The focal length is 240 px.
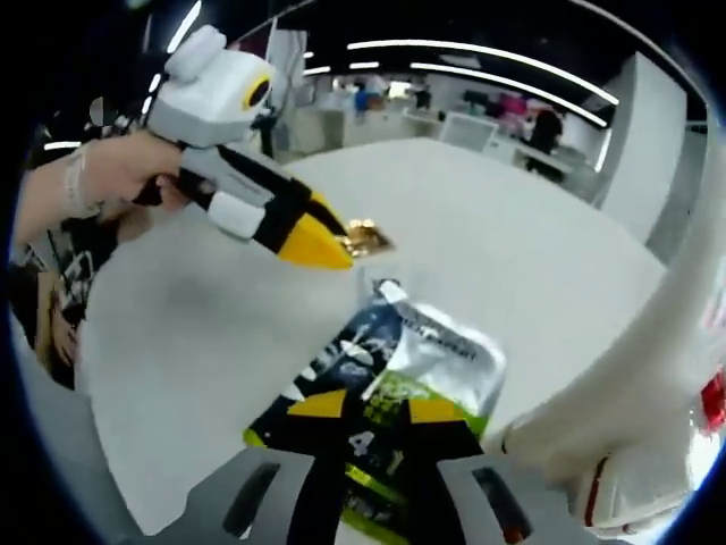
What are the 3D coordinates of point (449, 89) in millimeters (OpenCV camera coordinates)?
(1158, -3104, 2801)

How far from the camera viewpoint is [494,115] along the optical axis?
2778 mm

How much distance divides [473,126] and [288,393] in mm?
1843

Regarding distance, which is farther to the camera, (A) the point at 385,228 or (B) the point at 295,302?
(A) the point at 385,228

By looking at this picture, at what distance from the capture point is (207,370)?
5.21 inches

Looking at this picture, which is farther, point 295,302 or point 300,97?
point 300,97

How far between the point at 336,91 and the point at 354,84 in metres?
0.78

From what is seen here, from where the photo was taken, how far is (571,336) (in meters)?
0.18

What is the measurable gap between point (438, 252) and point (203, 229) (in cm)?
30.9

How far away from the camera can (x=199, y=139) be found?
0.09 metres

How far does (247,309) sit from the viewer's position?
17.7cm

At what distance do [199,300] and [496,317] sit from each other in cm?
26.9

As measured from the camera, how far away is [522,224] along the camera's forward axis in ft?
1.13

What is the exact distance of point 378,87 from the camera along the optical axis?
2818 mm

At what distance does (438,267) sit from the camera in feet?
0.77

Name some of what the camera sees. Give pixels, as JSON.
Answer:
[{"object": "white tube", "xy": [635, 386]}]

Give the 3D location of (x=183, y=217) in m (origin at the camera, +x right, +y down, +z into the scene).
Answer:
(-0.321, -0.109, 0.292)

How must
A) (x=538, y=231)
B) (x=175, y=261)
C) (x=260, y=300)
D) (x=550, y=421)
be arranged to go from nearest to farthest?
1. (x=550, y=421)
2. (x=260, y=300)
3. (x=175, y=261)
4. (x=538, y=231)
